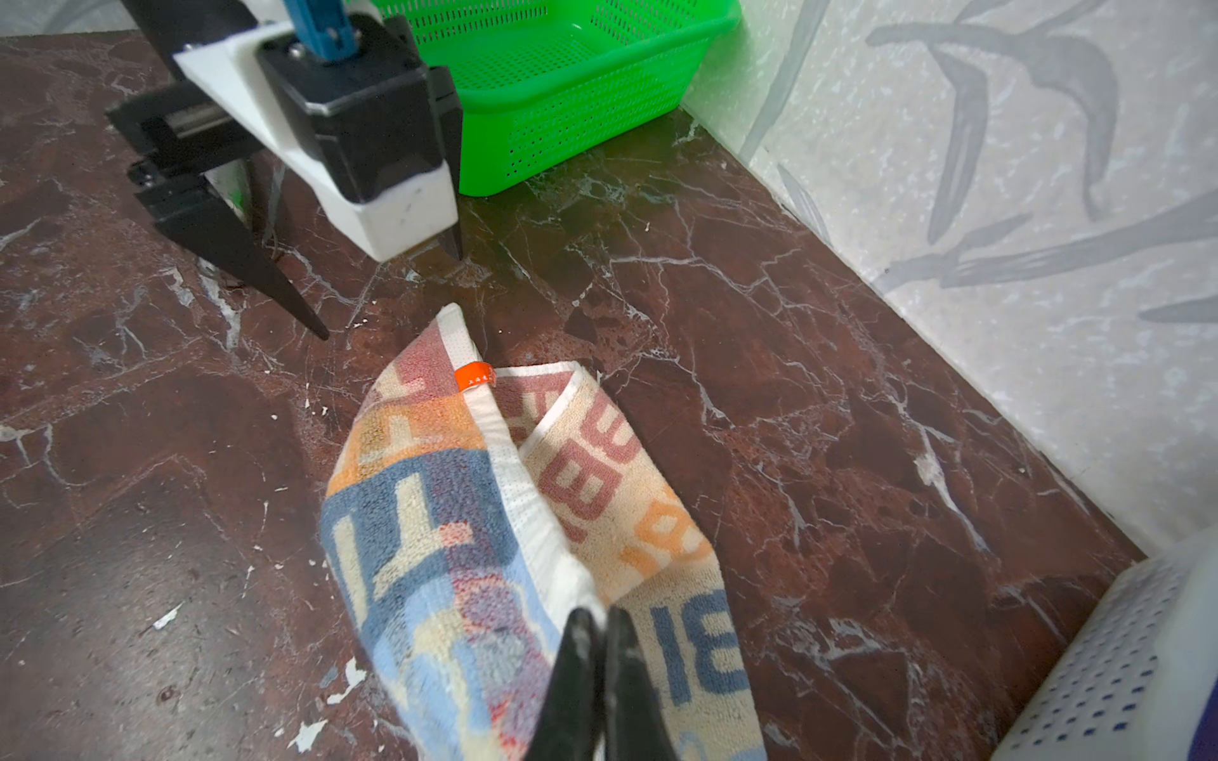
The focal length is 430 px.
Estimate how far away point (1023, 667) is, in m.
0.248
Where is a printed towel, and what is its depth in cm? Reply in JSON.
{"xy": [501, 513], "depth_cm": 16.7}
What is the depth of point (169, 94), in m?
0.135
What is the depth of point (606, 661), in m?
0.079
